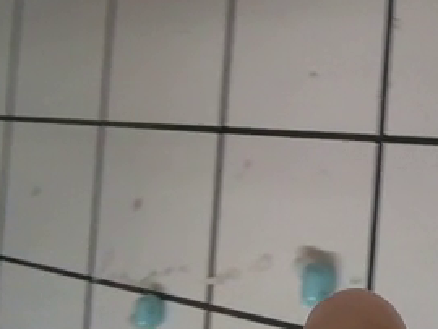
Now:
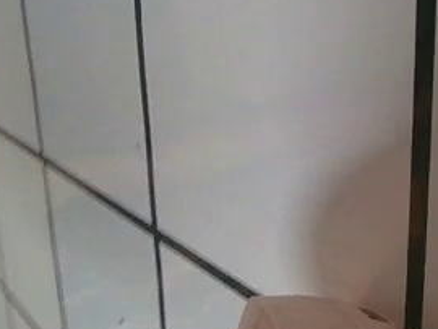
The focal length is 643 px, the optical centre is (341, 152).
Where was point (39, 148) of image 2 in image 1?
out of view
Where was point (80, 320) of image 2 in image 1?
[131, 66]
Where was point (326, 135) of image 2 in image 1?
out of view
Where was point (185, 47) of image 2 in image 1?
out of view
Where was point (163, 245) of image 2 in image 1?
out of view
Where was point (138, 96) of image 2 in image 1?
out of view
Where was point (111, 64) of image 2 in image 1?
out of view
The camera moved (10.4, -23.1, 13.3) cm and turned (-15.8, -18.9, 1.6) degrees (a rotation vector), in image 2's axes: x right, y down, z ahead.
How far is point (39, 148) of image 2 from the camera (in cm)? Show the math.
Same point in image 1: out of view, so can't triangulate
Depth by eye ≈ 25.9 cm
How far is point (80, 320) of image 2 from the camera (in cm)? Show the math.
Same point in image 1: (131, 66)
Lens distortion: small
Without the rotation = (131, 66) rotated by (15.8, 18.9, -1.6) degrees = (339, -115)
Shift in y = -115 - 320 = -435 px
Pixels from centre = -115 - 152 = -267 px
Depth = (focal length * move down - pixels from centre * move ahead) / shift = (643 * (-23.1) - (-267) * 13.3) / (-435) = (-14853.3 - (-3551.1)) / (-435) = -11302.2 / (-435) = 26.0 cm
